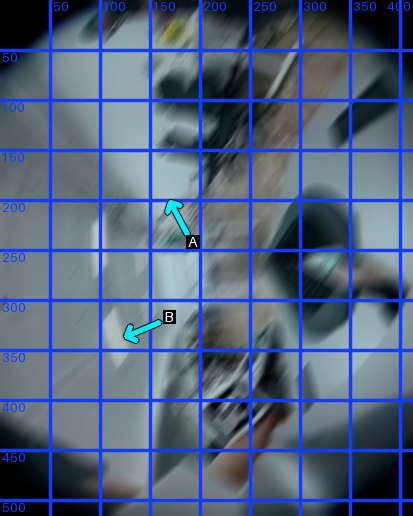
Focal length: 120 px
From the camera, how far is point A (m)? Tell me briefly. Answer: Depth: 4.09 m.
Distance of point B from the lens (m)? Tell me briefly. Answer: I'd say 3.21 m.
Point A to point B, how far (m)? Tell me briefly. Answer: Looks like 4.91 m.
